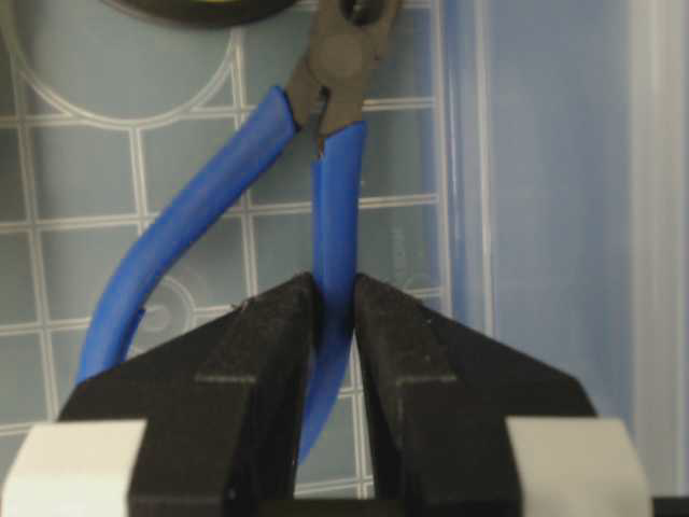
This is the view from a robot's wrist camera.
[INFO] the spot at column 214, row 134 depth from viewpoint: 6.9 inches
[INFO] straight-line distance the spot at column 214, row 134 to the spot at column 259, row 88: 0.6 inches
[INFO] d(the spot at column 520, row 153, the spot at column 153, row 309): 4.1 inches
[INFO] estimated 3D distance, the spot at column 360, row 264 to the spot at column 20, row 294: 3.4 inches
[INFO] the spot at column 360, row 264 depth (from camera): 7.3 inches
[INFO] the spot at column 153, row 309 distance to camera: 7.0 inches
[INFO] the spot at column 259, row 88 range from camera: 6.9 inches
